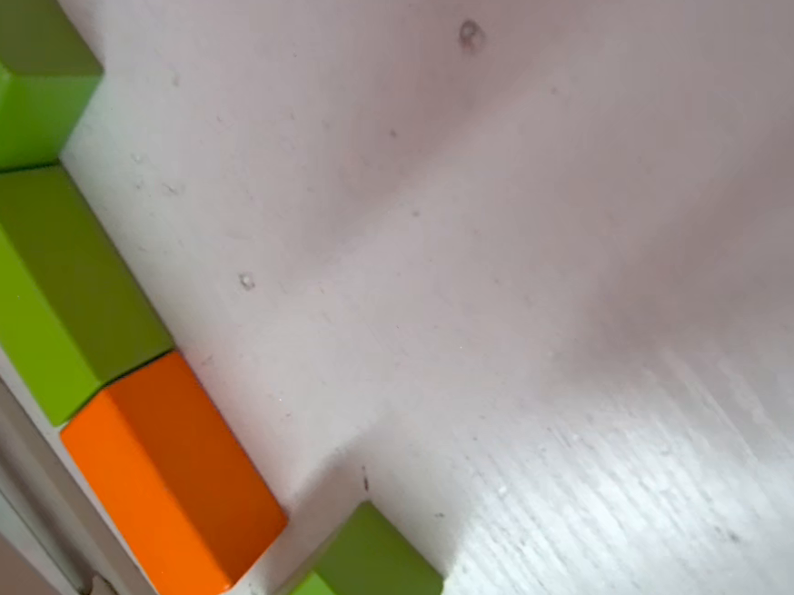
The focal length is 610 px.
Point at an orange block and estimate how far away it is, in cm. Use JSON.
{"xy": [174, 479], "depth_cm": 16.2}
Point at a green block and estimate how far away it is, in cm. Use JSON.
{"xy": [4, 70], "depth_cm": 14.0}
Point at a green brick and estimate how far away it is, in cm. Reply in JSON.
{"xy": [29, 252], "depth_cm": 16.1}
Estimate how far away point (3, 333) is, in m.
0.171
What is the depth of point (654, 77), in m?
0.108
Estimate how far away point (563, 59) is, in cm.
11.3
